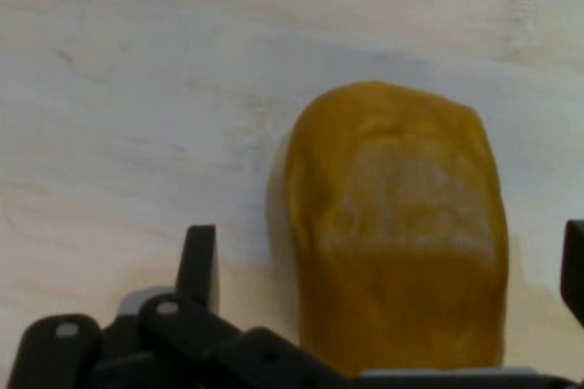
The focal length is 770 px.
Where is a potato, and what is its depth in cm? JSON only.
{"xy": [397, 220], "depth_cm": 18.9}
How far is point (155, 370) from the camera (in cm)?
12.3
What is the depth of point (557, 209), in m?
0.24
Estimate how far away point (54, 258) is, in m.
0.26
